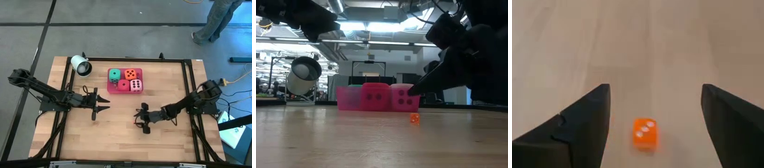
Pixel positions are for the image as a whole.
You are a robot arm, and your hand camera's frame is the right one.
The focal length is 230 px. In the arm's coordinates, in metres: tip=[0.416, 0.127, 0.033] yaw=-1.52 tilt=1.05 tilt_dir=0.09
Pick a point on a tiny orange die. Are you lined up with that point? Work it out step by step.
Tiny orange die: at (645, 132)
Where the gripper would land if lowered straight down: (659, 128)
Error right in the image ≈ -0.009 m
Error up in the image ≈ -0.003 m
Image right, in the arm's axes = (cos(yaw), sin(yaw)) = (cos(-1.52), sin(-1.52)) = (0.051, -0.999)
Image up, in the arm's axes = (-sin(yaw), cos(yaw)) = (0.999, 0.051)
Move = error right × image right + error up × image up = -0.009 × (0.051, -0.999) + (-0.003) × (0.999, 0.051) = (-0.003, 0.009) m
Target = tip + move = (0.416, 0.127) + (-0.003, 0.009) = (0.413, 0.136) m
Distance to move = √((-0.003)² + 0.009²) = 0.009 m
Lined up (within 0.02 m)? 0.009 < 0.02, so yes
